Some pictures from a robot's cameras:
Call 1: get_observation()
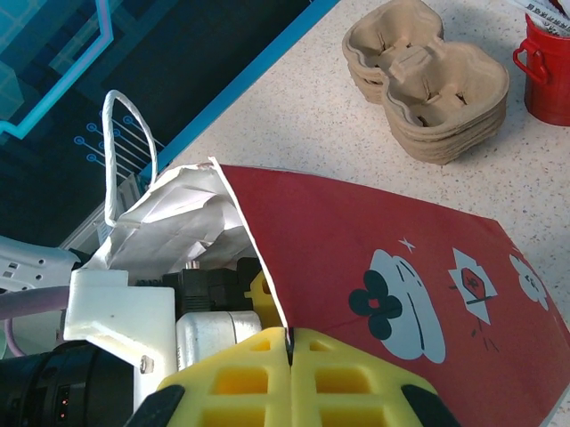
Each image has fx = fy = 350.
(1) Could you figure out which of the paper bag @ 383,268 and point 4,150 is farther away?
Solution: point 4,150
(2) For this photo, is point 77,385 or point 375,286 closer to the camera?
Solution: point 375,286
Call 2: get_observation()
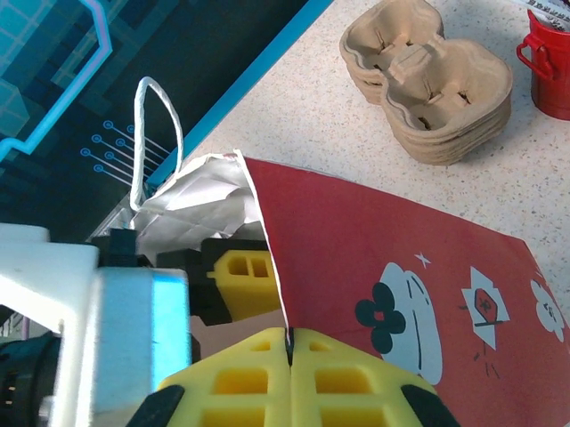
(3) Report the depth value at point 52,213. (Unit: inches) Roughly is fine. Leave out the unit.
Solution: 29
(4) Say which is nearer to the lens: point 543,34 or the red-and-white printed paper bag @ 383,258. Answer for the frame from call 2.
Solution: red-and-white printed paper bag @ 383,258
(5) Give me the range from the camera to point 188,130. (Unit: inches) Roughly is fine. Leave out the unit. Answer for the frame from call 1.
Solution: 29
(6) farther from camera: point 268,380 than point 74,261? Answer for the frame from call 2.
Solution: No.
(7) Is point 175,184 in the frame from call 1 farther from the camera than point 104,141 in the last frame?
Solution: No.
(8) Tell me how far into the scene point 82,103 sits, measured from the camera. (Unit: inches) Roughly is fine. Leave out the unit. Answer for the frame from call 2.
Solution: 25
